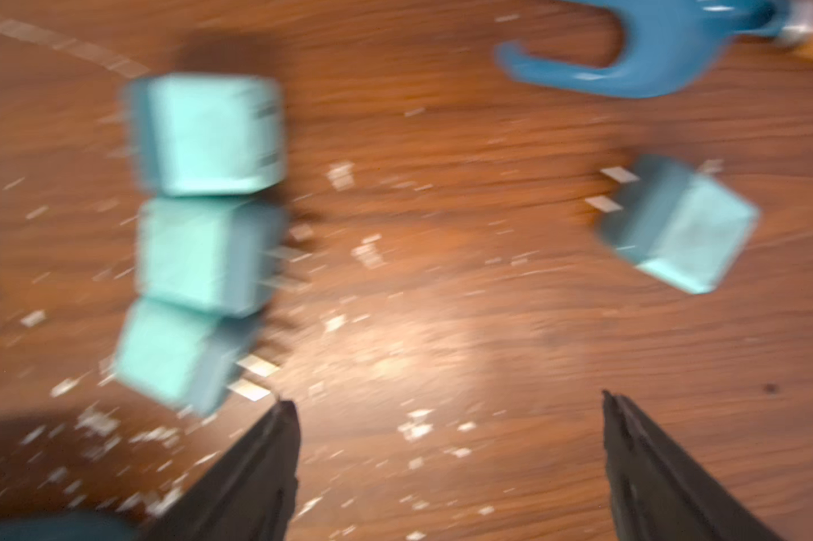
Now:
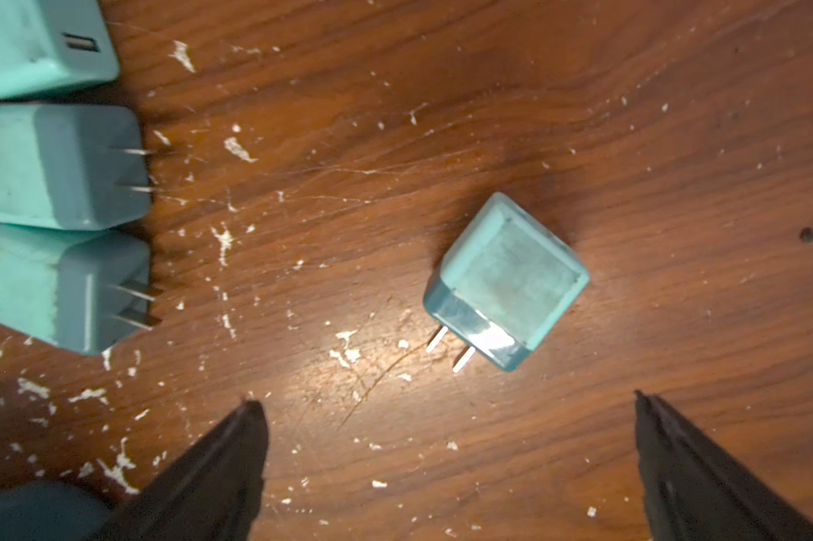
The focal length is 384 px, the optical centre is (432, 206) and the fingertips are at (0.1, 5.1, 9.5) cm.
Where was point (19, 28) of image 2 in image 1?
[230, 152]
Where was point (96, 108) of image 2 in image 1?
[268, 215]
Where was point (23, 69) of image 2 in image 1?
[222, 180]
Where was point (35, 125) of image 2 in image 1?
[220, 226]
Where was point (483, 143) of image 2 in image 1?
[567, 289]
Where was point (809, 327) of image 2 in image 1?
[759, 451]
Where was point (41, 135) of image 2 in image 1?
[224, 235]
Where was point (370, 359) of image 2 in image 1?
[433, 436]
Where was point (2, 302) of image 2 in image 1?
[129, 363]
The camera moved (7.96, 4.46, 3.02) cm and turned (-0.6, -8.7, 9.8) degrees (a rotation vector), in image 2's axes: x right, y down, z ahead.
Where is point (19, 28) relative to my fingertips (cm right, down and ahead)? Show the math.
In image 1: (230, 152)
Lens distortion: small
With the camera's turn undone = (230, 152) rotated by (0.6, 8.7, -9.8) degrees = (293, 180)
Disparity in x = 293 − 19 = 274 px
Pixels from centre = 293 − 432 = -139 px
Depth = (focal length × move right − pixels from centre × move ahead) / disparity = (384 × 7.96 − (-139) × 3.02) / 274 = (3056.64 − (-419.78)) / 274 = 3476.42 / 274 = 12.7 cm
Right of the camera ≈ -13.8 cm
Down from the camera ≈ -5.5 cm
From the fingertips = (right, down, depth) − fingertips = (-13.8, -5.5, 12.7) − (0.1, 5.1, 9.5) = (-13.9, -10.6, 3.2) cm
If I closed now, would that point be between the fingertips? no
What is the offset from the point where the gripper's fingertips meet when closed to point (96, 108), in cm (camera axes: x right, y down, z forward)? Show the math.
In image 1: (268, 215)
Lens distortion: small
With the camera's turn undone = (268, 215) rotated by (0.6, 8.7, -9.8) degrees = (336, 232)
Disparity in x = 336 − 96 = 240 px
Pixels from centre = 336 − 432 = -96 px
Depth = (focal length × move right − pixels from centre × move ahead) / disparity = (384 × 7.96 − (-96) × 3.02) / 240 = (3056.64 − (-289.92)) / 240 = 3346.56 / 240 = 13.9 cm
Right of the camera ≈ -12.3 cm
Down from the camera ≈ -3.3 cm
From the fingertips = (right, down, depth) − fingertips = (-12.3, -3.3, 13.9) − (0.1, 5.1, 9.5) = (-12.4, -8.4, 4.4) cm
If I closed now, would that point be between the fingertips? no
